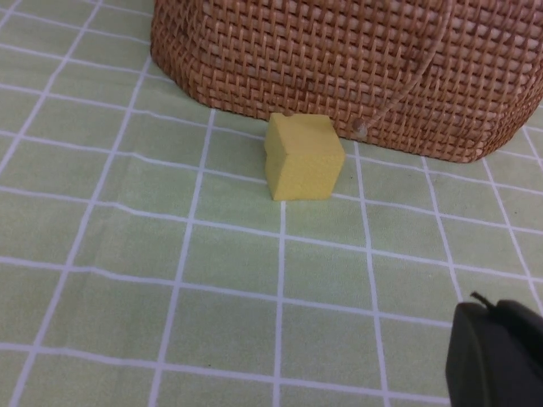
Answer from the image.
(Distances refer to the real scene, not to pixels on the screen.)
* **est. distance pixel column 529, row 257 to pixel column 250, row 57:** 21 centimeters
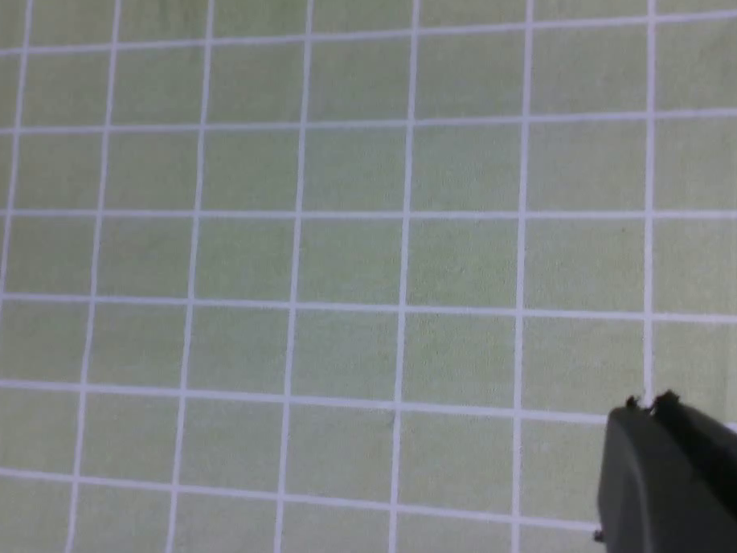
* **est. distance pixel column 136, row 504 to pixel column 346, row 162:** 18 centimeters
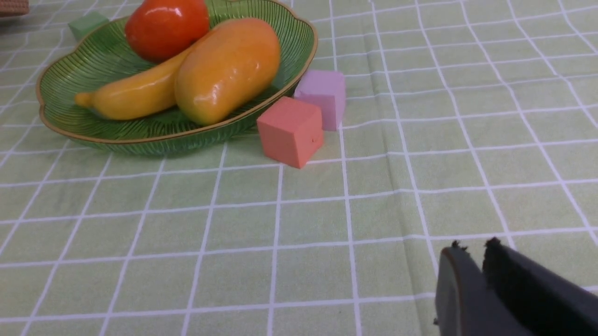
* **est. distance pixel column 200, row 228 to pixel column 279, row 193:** 6 centimeters
